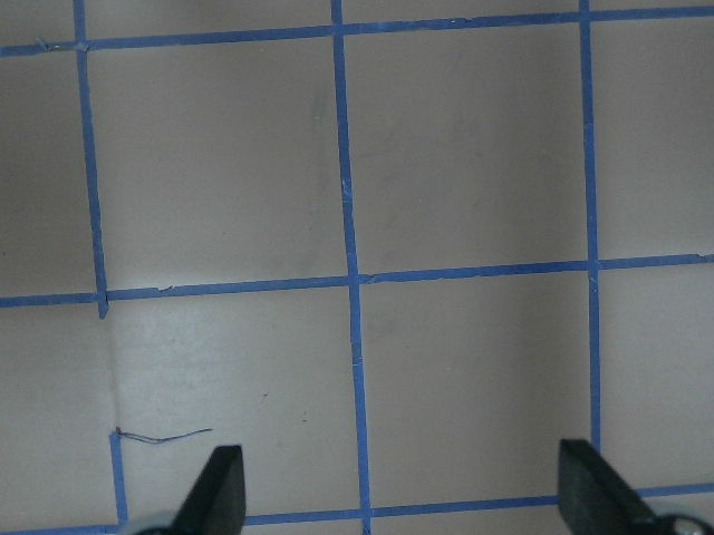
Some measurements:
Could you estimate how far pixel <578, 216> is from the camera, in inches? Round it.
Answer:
20 inches
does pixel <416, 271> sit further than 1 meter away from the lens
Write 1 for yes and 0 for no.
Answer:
0
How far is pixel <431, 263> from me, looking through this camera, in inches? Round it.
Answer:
20 inches
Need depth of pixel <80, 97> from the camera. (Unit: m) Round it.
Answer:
0.49 meters
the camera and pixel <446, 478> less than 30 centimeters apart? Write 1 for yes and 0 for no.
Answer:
0
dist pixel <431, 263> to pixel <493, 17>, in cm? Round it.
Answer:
24 centimeters
